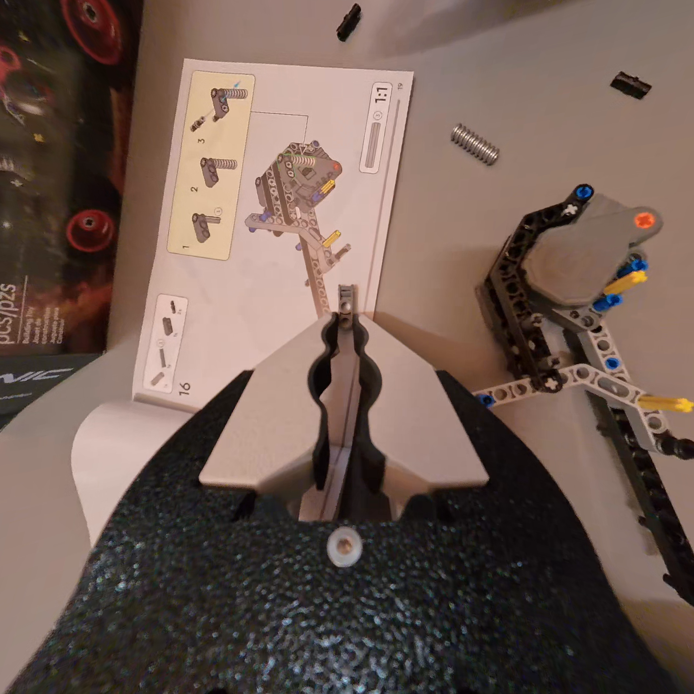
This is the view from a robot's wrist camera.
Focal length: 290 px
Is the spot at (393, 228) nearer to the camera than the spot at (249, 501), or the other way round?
the spot at (249, 501)

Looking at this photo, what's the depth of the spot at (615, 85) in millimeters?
140 mm

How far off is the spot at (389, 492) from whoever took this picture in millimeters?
73 mm

